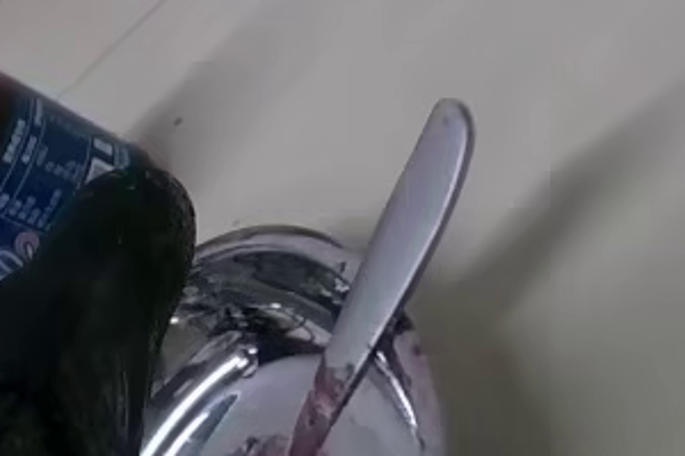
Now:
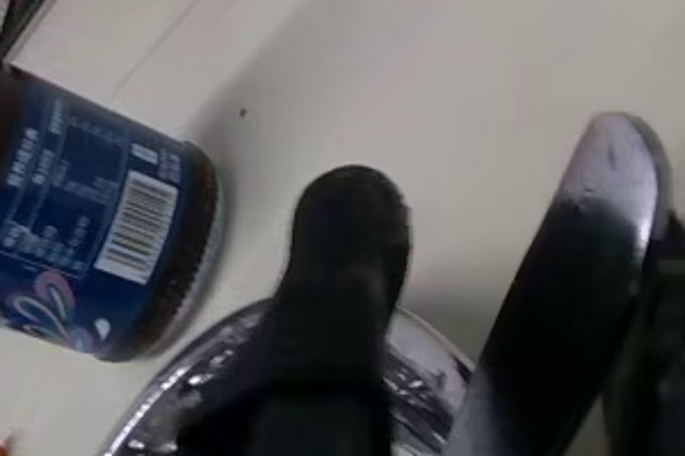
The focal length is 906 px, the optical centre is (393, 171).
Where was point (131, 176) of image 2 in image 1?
[94, 162]
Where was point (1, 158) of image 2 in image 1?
out of view
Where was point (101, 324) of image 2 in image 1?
hidden
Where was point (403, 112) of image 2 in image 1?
[313, 119]
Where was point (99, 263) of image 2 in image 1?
hidden
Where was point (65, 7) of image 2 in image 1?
out of view
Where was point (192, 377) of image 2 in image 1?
hidden
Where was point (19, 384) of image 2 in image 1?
out of view
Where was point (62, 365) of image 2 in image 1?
hidden
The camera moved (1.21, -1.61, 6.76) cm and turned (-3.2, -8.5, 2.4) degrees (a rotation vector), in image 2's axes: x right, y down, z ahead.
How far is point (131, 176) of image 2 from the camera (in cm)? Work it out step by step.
In image 1: (94, 162)
Lens distortion: small
Without the rotation = (94, 162) rotated by (3.2, 8.5, -2.4) degrees = (236, 122)
Shift in x = 236 - 131 = 105 px
Pixels from centre = 236 - 393 = -157 px
Depth = (focal length * move right - pixels from centre * move ahead) / shift = (906 * 1.21 - (-157) * 6.76) / 105 = (1096.26 - (-1061.32)) / 105 = 2157.58 / 105 = 20.5 cm
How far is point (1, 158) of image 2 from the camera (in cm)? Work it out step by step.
In image 1: out of view, so can't triangulate
Depth ≈ 19.2 cm
